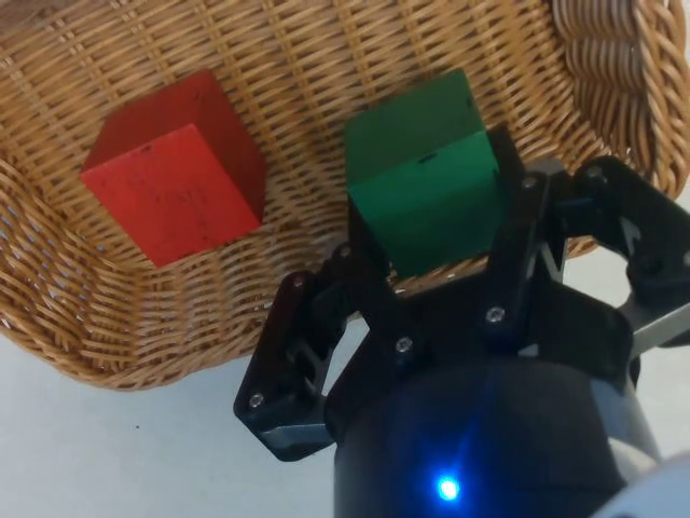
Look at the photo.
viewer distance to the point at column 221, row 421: 44.6 cm
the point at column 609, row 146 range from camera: 27.2 cm
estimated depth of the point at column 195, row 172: 23.9 cm
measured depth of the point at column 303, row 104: 28.1 cm
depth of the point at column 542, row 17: 26.7 cm
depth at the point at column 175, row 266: 33.8 cm
